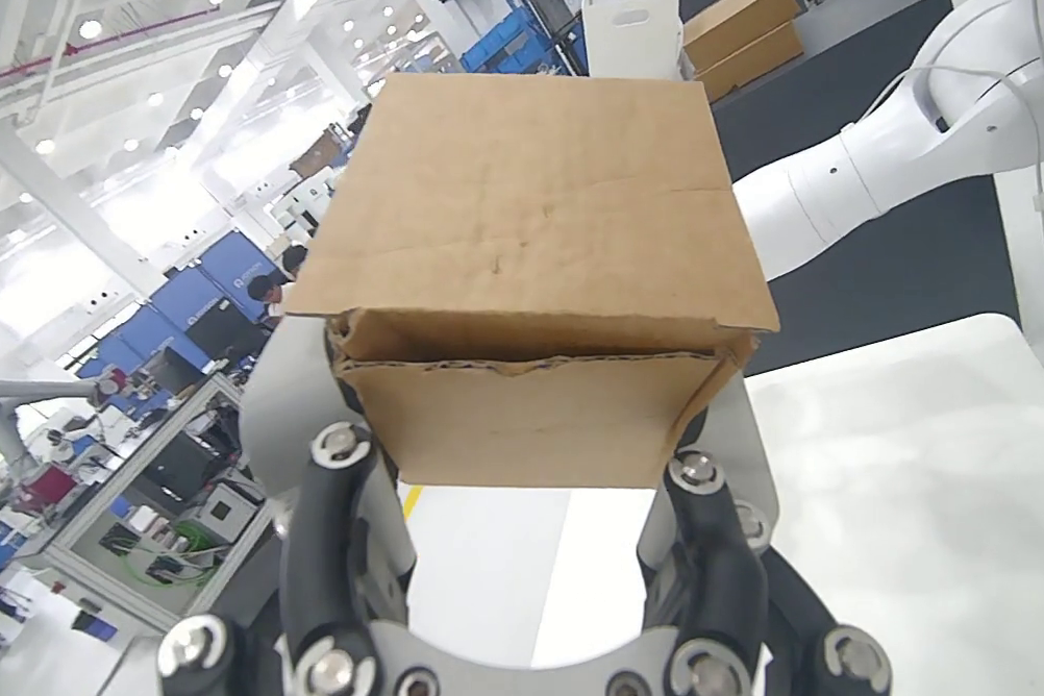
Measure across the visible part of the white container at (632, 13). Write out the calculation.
True span: about 19.9 cm
Edges: (584, 20), (678, 12)
Span in pixels = sqrt((678 - 584)^2 + (20 - 12)^2) = 94 px
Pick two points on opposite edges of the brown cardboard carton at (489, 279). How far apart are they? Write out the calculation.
True span: about 8.2 cm
Edges: (300, 276), (766, 285)
Span in pixels = sqrt((766 - 300)^2 + (285 - 276)^2) = 466 px
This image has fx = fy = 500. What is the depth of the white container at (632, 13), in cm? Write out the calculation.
Depth = focal length * true span / span in pixels = 500 * 19.9 / 94 = 105.9 cm
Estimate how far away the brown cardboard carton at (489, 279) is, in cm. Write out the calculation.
Depth = focal length * true span / span in pixels = 500 * 8.2 / 466 = 8.8 cm
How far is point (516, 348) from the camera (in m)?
0.088
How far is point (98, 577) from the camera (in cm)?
230.0
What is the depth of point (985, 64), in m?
0.329
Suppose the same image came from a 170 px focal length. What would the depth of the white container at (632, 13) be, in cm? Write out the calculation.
Depth = focal length * true span / span in pixels = 170 * 19.9 / 94 = 36.0 cm
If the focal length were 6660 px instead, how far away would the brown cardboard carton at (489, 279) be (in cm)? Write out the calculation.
Depth = focal length * true span / span in pixels = 6660 * 8.2 / 466 = 117.2 cm
